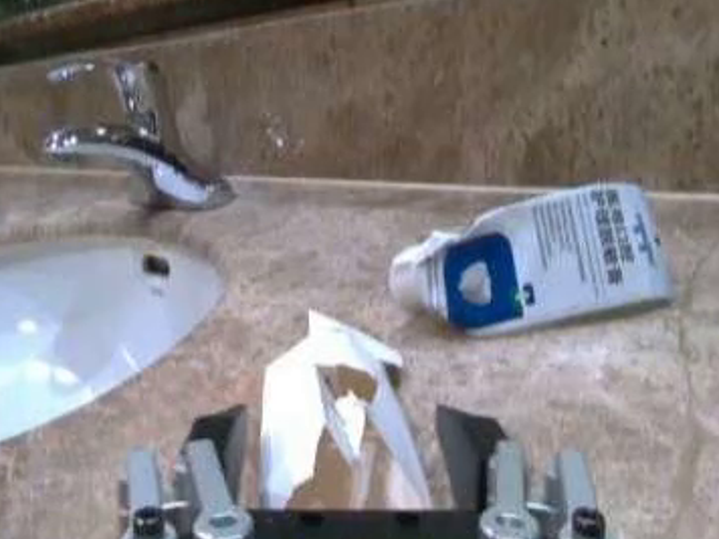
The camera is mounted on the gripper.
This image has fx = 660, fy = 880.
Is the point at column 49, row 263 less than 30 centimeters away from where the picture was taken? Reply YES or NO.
NO
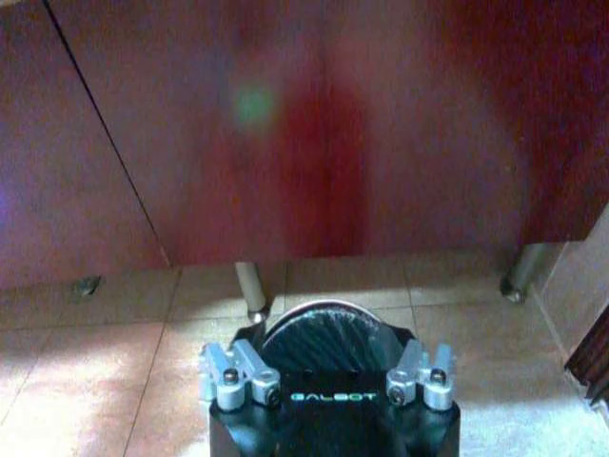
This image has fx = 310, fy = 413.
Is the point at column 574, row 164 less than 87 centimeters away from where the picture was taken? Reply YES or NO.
YES
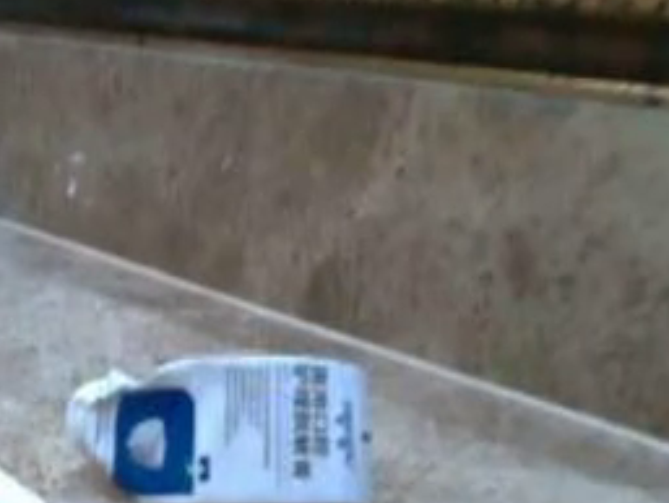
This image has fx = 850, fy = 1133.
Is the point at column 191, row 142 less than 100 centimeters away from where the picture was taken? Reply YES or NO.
YES
